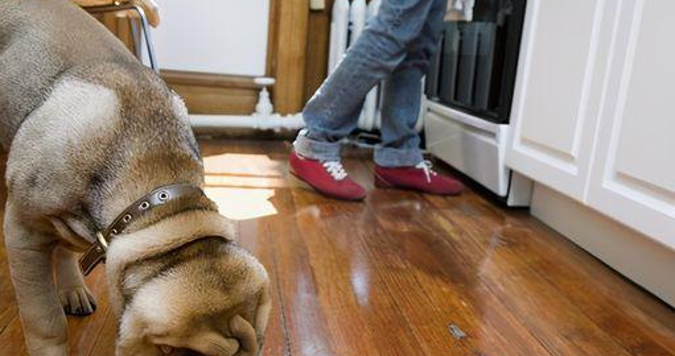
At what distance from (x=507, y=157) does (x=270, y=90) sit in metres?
1.58

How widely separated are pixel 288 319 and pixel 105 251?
56 cm

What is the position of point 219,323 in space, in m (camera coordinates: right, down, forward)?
(-0.14, 0.17, 0.75)

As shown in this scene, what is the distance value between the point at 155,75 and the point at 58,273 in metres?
0.52

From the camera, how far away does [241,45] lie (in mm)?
3384

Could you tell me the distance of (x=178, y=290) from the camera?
0.75m

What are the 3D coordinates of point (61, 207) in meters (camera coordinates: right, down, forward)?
(-0.38, 0.04, 0.92)

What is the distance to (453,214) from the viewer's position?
2.28m

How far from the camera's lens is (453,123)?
2.80m

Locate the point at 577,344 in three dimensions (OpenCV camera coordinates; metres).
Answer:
(0.50, 0.35, 1.35)

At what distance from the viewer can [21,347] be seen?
3.91 ft

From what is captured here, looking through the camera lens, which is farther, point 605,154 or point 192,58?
point 192,58

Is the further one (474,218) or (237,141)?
(237,141)

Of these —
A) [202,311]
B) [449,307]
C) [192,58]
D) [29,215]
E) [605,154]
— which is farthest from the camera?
[192,58]

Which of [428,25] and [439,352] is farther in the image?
[428,25]

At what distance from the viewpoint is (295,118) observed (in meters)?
3.46

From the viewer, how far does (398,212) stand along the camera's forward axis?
2261mm

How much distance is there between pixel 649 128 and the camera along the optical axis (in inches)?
63.2

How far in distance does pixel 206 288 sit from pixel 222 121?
2.72m

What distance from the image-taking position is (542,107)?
211 cm

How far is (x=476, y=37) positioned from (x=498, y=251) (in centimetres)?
100

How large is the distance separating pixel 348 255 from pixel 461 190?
91cm

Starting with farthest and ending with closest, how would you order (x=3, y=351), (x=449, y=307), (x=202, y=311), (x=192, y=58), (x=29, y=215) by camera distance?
(x=192, y=58) > (x=449, y=307) > (x=3, y=351) > (x=29, y=215) > (x=202, y=311)
